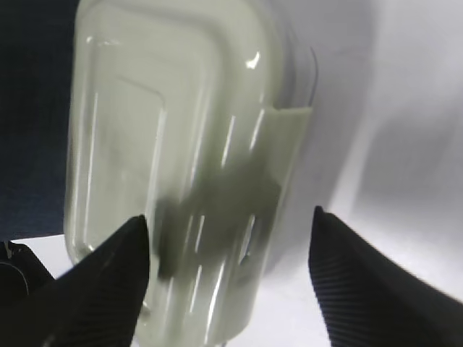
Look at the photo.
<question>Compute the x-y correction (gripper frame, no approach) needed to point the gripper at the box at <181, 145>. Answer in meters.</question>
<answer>0.015 m left, 0.030 m up</answer>
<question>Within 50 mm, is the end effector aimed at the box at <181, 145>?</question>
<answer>yes</answer>
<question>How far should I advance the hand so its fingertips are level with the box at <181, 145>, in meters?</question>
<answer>approx. 0.008 m</answer>
